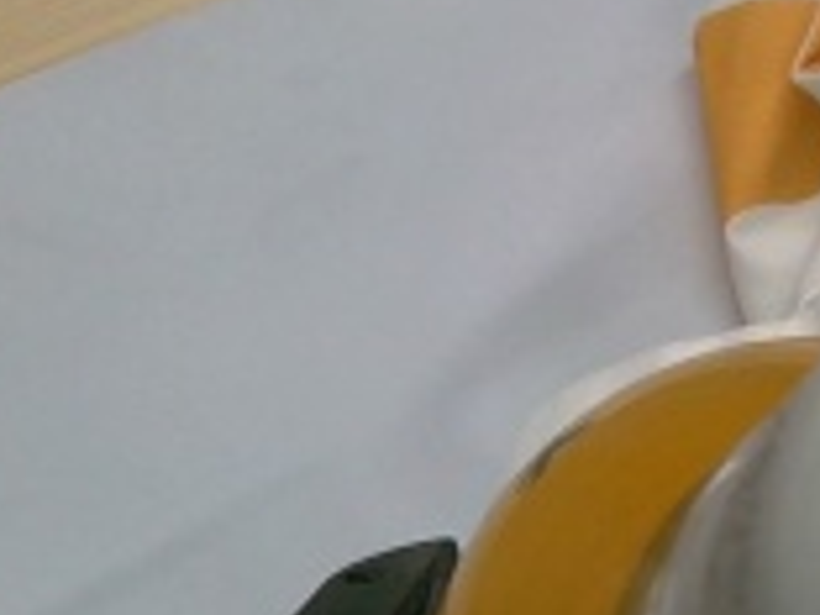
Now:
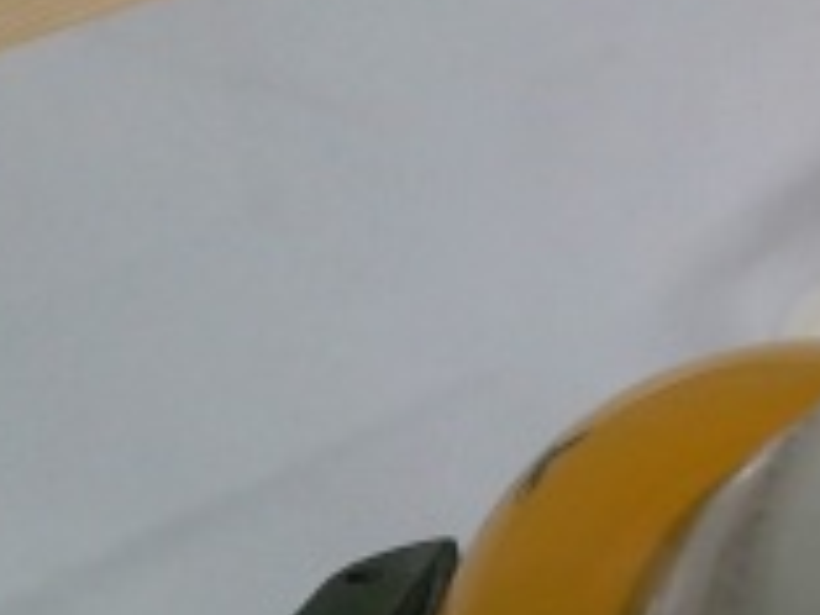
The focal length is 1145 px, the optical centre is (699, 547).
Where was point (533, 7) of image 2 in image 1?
[267, 123]
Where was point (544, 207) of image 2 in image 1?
[288, 326]
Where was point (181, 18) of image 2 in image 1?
out of view
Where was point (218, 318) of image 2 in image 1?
out of view
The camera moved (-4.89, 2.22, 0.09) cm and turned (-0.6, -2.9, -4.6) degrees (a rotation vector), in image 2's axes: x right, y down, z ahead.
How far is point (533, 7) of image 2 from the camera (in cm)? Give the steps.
Same point in image 1: (267, 123)
Lens distortion: small
Corrected for the turn = (267, 123) rotated by (0.6, 2.9, 4.6) degrees = (365, 86)
Shift in x = 365 - 533 = -168 px
Pixels from centre = 365 - 699 = -334 px
Depth = (focal length · move right - pixels from centre · move ahead) / shift = (1145 · (-4.89) - (-334) · 0.09) / (-168) = (-5599.05 - (-30.06)) / (-168) = -5568.99 / (-168) = 33.1 cm
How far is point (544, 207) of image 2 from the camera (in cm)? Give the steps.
Same point in image 1: (288, 326)
Lens distortion: small
Corrected for the turn = (288, 326) rotated by (0.6, 2.9, 4.6) degrees = (371, 288)
Shift in x = 371 - 544 = -173 px
Pixels from centre = 371 - 699 = -328 px
Depth = (focal length · move right - pixels from centre · move ahead) / shift = (1145 · (-4.89) - (-328) · 0.09) / (-173) = (-5599.05 - (-29.52)) / (-173) = -5569.53 / (-173) = 32.2 cm
